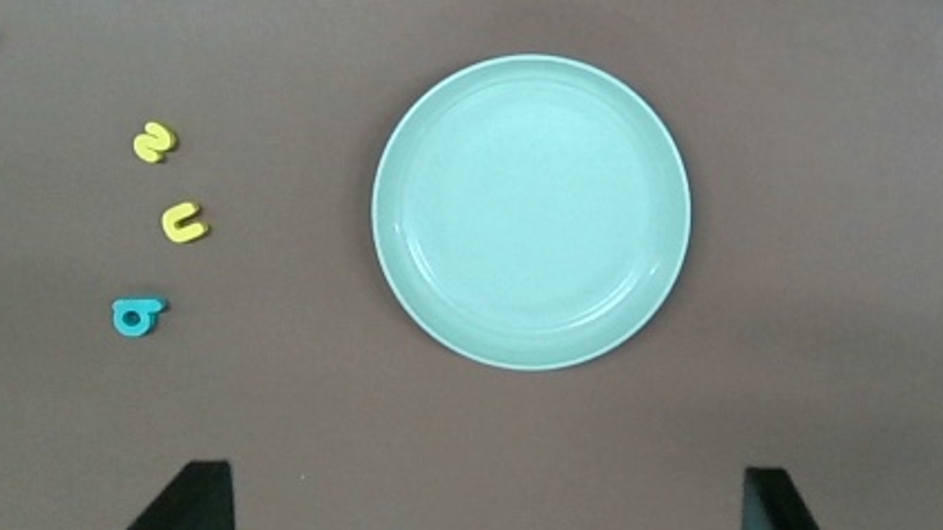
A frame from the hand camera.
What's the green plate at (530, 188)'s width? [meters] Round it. Somewhere near 0.20 m.
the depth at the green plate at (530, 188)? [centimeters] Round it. It's about 56 cm away.
